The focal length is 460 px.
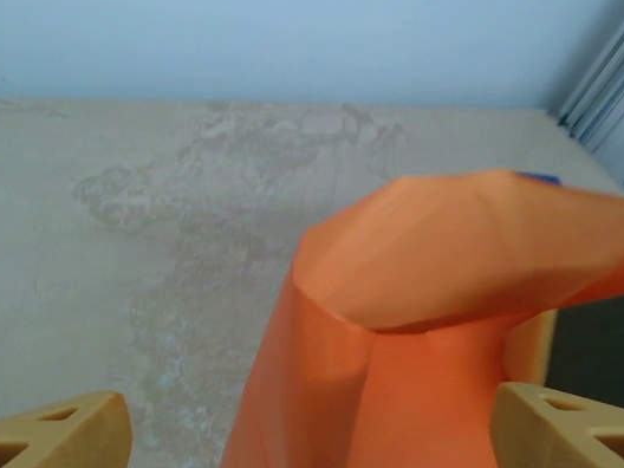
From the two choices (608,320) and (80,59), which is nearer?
(608,320)

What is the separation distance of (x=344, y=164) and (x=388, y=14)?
0.738 feet

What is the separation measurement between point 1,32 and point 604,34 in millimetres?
804

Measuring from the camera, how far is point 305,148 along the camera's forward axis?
514 mm

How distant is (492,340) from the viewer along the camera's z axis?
0.637ft

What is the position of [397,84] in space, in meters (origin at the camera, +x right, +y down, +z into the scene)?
(0.124, -0.217, 0.673)

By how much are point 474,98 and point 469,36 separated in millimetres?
119

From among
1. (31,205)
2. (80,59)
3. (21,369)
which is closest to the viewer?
(21,369)

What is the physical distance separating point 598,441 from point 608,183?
0.657 m

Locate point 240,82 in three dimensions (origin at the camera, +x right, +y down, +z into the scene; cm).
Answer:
(-9.2, -19.4, 58.9)

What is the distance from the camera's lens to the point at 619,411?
77 mm

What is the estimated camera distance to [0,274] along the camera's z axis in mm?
327

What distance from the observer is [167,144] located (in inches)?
18.31

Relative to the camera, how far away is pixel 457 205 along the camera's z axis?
0.156 metres

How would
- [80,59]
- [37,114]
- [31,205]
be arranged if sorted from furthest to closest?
[80,59] > [37,114] > [31,205]

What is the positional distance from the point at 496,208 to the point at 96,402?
14.0 cm

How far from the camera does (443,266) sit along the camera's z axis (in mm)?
174

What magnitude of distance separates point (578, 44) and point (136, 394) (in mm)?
801

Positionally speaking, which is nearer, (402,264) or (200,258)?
(402,264)

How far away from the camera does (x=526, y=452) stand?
8.1 centimetres

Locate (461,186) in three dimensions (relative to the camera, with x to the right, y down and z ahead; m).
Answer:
(0.049, -0.016, 0.152)

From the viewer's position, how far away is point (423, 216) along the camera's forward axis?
5.93 inches

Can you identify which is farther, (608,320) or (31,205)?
(31,205)
